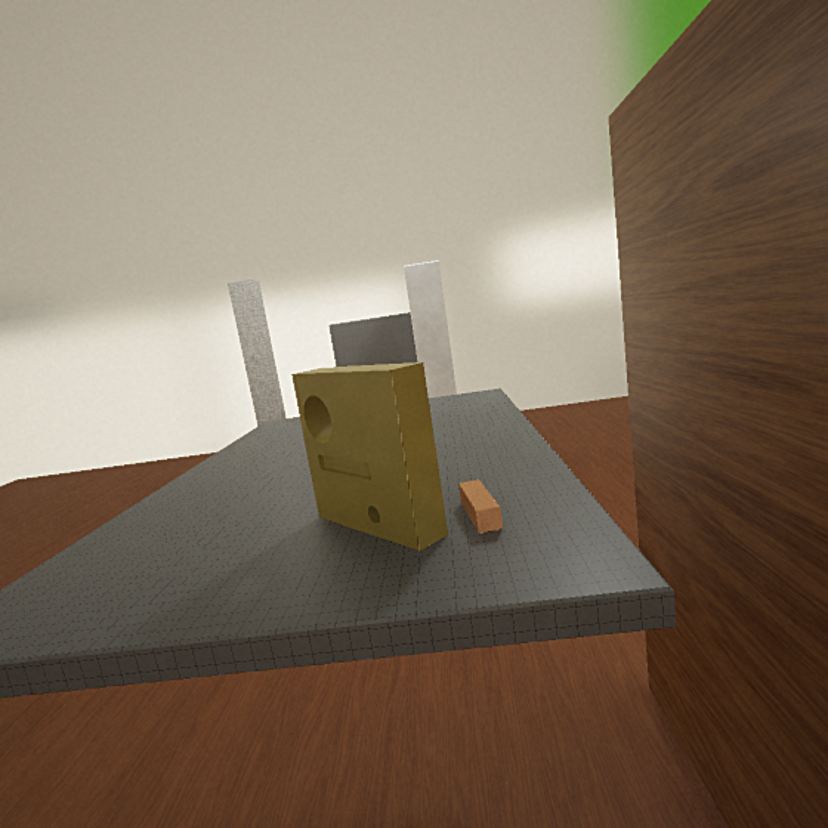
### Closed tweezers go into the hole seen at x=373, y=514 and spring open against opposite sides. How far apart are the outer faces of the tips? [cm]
1.8 centimetres

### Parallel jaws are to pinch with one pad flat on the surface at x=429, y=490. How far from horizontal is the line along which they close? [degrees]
0 degrees

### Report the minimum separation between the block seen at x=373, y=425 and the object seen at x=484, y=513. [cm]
2.6 centimetres

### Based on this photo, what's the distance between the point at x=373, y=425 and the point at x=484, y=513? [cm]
12.5 centimetres

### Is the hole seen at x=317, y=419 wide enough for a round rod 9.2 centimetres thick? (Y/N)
N

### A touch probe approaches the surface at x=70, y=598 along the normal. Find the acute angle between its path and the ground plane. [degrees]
90 degrees

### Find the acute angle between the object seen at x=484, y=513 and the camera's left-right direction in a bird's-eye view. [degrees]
84 degrees

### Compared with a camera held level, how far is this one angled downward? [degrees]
11 degrees

